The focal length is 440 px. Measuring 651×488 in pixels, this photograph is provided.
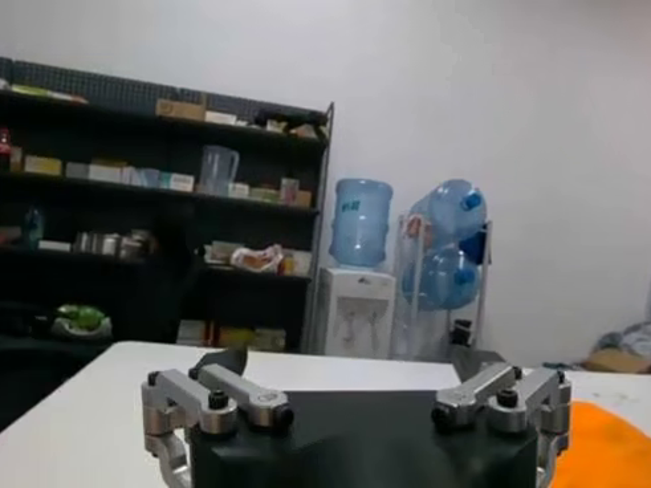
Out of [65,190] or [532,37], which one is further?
[532,37]

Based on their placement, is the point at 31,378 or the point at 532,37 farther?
the point at 532,37

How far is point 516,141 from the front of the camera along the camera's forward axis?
2415 mm

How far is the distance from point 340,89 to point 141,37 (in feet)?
3.218

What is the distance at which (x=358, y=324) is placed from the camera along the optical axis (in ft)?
6.314

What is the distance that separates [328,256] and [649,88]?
2170 millimetres

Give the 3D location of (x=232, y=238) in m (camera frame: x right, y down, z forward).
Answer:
(-0.460, -0.029, 2.164)

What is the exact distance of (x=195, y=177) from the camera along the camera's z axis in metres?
2.124

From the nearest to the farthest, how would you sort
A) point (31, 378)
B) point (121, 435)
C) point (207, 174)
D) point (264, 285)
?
point (121, 435) < point (31, 378) < point (207, 174) < point (264, 285)

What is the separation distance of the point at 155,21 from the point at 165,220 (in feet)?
3.735

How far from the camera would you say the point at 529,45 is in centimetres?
240.2

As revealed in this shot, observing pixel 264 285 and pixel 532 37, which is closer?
pixel 264 285

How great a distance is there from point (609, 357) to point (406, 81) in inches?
73.70

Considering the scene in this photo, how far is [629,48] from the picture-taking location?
250.9 centimetres

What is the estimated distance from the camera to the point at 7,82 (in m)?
1.944

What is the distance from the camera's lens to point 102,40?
202.8cm

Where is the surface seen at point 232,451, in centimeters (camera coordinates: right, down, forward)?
(-3.0, 6.7, 14.0)

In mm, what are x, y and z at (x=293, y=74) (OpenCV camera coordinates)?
(-160, -846, 2188)

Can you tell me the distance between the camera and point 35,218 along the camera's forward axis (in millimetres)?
1832

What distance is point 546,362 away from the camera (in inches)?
98.37

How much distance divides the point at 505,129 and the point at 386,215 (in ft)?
3.053

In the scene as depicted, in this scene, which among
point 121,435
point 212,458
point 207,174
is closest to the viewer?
point 212,458

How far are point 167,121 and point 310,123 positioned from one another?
0.634 metres
